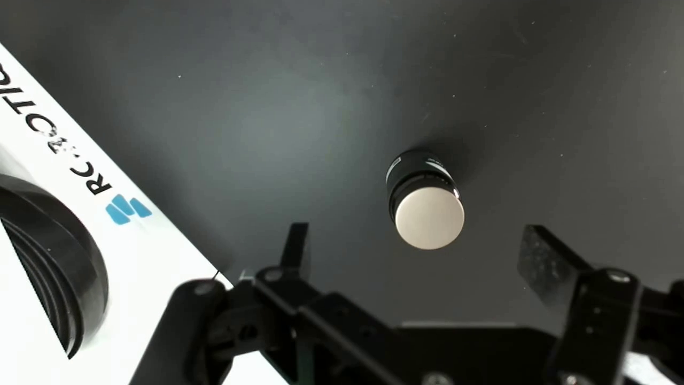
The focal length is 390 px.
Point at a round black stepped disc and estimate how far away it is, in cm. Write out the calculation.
Pixel: (80, 272)
Edge pixels: (22, 179), (96, 331)
Apparent span = √((96 − 22)² + (331 − 179)²) = 169 px
True span ≈ 15.4 cm
Depth = focal length × true span / apparent span = 390 × 15.4 / 169 = 35.5 cm
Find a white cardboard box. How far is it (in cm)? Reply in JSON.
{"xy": [154, 246], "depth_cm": 43.2}
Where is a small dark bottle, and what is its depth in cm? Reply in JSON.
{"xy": [425, 201], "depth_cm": 30.8}
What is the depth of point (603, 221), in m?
0.425
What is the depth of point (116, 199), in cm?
42.5
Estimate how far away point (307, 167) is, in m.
0.429
